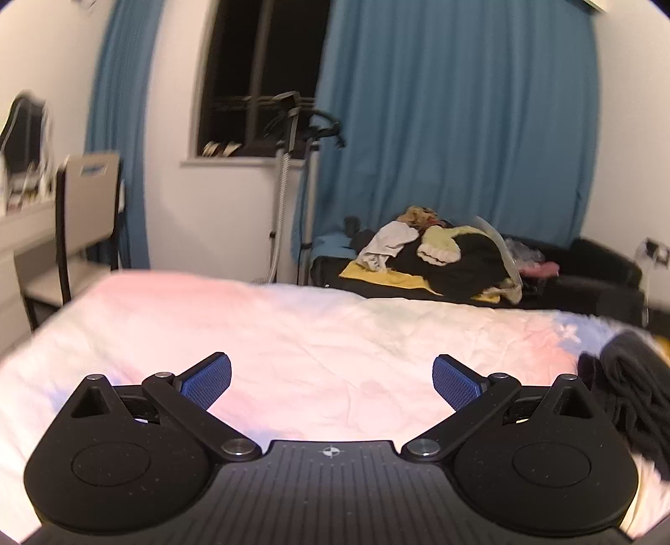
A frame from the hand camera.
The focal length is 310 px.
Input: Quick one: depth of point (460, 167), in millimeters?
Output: It's roughly 1442 millimeters from the lens.
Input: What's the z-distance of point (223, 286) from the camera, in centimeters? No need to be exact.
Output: Around 58 centimeters.
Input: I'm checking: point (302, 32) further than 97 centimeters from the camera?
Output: Yep
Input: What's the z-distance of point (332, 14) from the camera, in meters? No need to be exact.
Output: Roughly 1.11 meters from the viewpoint.
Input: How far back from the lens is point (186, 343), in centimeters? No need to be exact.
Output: I'd estimate 42 centimeters.
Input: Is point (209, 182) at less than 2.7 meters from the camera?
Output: Yep
